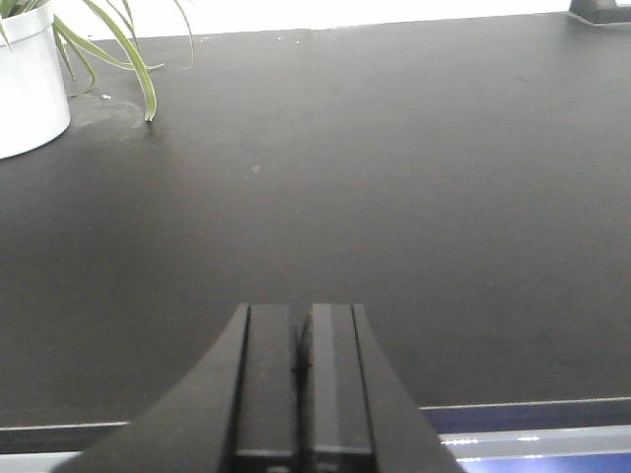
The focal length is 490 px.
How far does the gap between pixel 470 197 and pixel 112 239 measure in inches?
11.15

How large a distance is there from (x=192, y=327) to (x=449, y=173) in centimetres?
25.6

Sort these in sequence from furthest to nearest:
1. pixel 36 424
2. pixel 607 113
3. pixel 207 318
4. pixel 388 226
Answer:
pixel 607 113, pixel 388 226, pixel 207 318, pixel 36 424

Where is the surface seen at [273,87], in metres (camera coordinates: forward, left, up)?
(0.633, 0.040, 0.166)

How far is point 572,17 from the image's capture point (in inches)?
33.88

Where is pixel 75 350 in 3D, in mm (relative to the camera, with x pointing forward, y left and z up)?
(284, 132, -79)

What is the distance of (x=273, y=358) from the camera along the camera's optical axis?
0.320 ft

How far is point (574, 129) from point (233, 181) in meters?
0.333

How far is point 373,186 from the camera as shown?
415 millimetres

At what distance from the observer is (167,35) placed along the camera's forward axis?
0.927 metres

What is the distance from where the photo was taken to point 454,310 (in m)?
0.294

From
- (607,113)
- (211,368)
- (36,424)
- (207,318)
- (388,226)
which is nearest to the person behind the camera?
(211,368)

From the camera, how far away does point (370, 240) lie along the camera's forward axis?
35.4 centimetres

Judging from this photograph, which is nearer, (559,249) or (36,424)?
(36,424)

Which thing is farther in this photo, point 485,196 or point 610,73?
point 610,73

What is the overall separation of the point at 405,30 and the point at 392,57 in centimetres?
19.8

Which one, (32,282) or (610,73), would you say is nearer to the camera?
(32,282)

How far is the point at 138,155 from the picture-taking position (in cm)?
49.1

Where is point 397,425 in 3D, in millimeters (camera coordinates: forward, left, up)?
(77, -15, -33)

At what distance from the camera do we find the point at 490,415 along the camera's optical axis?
241mm

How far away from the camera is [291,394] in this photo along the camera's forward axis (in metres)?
0.088

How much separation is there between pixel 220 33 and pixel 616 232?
78.7cm

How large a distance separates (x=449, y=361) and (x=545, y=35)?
678mm
